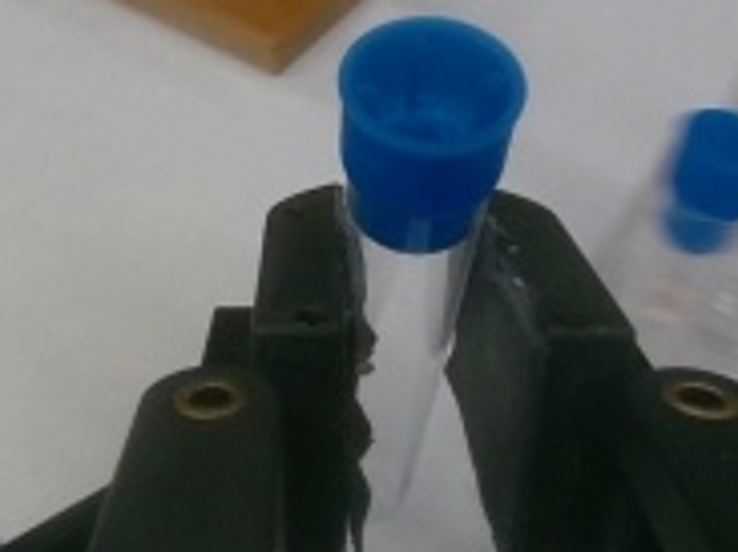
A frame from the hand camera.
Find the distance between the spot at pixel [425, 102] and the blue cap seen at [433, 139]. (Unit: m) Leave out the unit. 0.003
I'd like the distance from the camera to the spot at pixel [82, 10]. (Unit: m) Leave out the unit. 0.332
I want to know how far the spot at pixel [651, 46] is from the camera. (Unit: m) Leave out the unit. 0.337
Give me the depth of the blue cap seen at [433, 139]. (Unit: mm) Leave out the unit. 72
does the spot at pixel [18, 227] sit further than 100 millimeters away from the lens yes
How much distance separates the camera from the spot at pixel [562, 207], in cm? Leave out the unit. 28.3
